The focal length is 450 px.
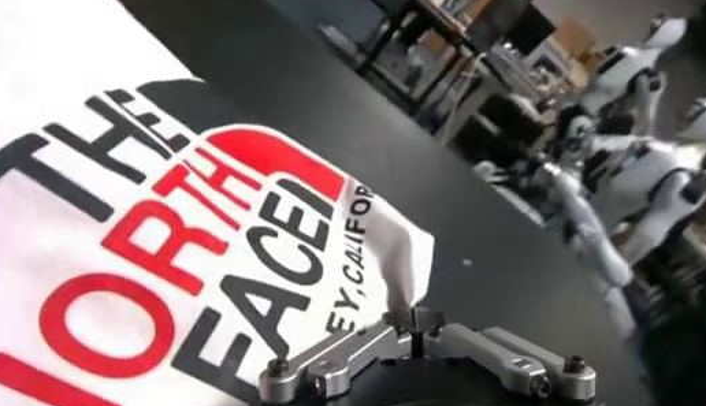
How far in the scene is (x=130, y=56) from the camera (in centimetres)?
27.7

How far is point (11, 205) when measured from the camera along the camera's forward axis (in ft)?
0.561

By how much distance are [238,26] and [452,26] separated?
1715mm

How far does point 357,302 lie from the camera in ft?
0.799

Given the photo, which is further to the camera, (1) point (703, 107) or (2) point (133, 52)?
(1) point (703, 107)

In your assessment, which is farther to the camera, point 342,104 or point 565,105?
point 565,105

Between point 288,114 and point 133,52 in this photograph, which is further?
point 288,114

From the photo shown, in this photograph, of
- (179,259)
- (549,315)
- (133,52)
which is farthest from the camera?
(549,315)

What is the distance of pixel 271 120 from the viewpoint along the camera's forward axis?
329 mm

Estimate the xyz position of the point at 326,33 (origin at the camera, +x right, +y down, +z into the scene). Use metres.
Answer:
(-0.196, -1.287, 3.468)

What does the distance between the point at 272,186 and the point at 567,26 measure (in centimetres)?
707.3

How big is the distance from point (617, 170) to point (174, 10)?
164.2 cm

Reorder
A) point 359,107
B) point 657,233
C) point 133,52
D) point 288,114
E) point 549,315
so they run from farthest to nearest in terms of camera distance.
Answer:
point 657,233
point 359,107
point 549,315
point 288,114
point 133,52

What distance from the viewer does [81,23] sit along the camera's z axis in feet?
0.882

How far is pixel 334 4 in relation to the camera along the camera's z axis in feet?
14.042

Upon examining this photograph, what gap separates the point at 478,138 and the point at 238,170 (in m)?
3.714

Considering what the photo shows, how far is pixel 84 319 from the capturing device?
0.517 feet

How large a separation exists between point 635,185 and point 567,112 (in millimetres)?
1122

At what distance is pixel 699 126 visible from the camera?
1398 mm

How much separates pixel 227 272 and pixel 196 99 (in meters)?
0.132

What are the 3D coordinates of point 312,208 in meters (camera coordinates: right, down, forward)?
(-0.024, 0.003, 0.279)

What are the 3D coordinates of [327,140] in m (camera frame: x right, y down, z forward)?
(-0.019, -0.050, 0.364)

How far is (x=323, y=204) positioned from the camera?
290mm
